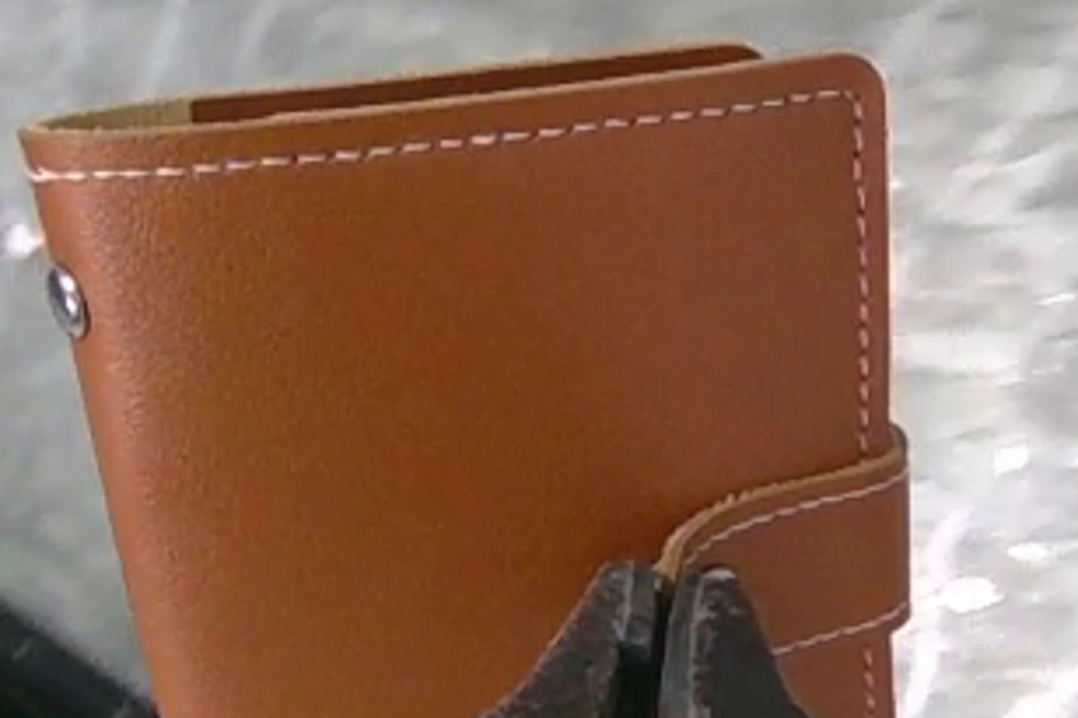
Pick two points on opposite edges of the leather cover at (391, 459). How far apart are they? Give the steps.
Physical span: about 7.5 cm
Endpoints: (105, 494), (887, 400)
Span in pixels = sqrt((887 - 105)^2 + (494 - 400)^2) = 788 px
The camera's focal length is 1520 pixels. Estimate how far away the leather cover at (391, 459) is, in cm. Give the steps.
Depth = focal length * physical span / span in pixels = 1520 * 7.5 / 788 = 14.5 cm
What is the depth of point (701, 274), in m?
0.141
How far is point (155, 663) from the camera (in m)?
0.151
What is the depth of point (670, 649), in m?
0.120
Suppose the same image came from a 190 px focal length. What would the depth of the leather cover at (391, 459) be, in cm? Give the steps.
Depth = focal length * physical span / span in pixels = 190 * 7.5 / 788 = 1.8 cm
